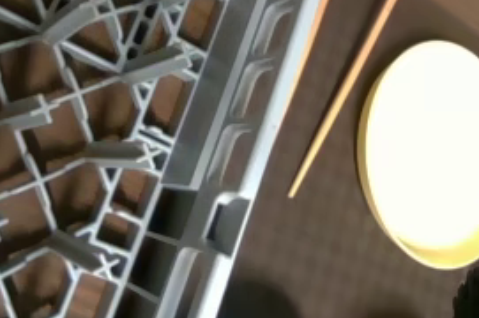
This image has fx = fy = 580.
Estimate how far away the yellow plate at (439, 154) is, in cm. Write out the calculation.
True size ~ 18.6 cm
Opposite edges: (437, 41), (437, 267)
Size in the image = 267 - 41 = 226 px
Depth = focal length * true size / size in the image = 580 * 18.6 / 226 = 47.7 cm
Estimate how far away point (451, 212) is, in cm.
48.9
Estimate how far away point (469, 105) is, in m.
0.513
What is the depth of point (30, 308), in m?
0.319
